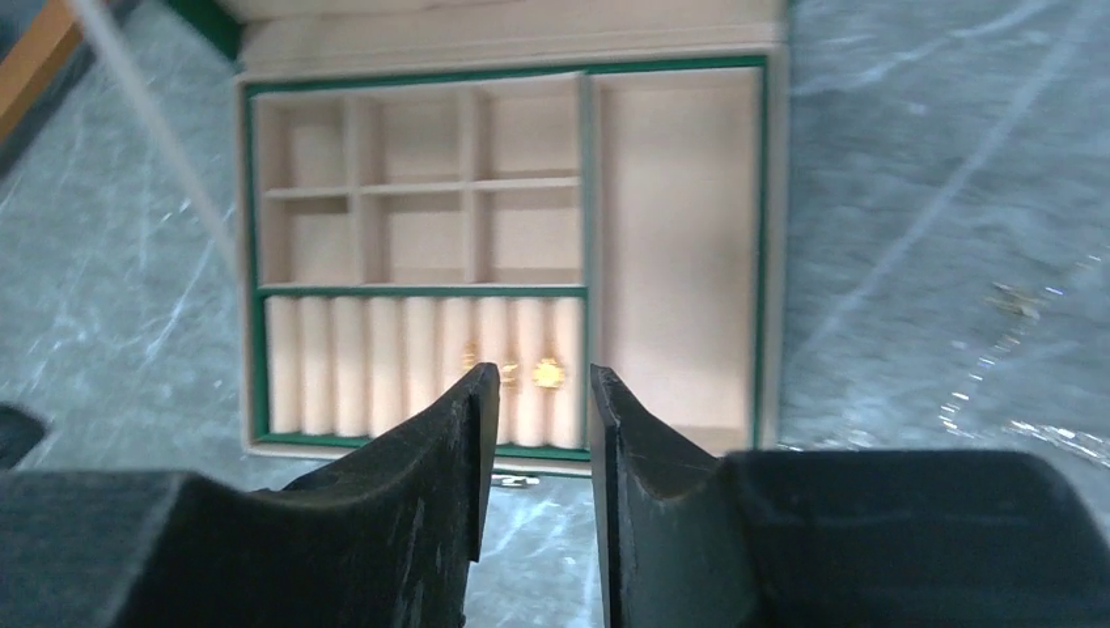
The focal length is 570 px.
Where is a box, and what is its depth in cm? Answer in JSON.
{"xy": [515, 156], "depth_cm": 24.1}
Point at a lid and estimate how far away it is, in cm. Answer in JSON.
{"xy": [295, 38], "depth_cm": 23.7}
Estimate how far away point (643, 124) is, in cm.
23.2
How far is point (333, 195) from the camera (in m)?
0.254
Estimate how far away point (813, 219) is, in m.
0.264
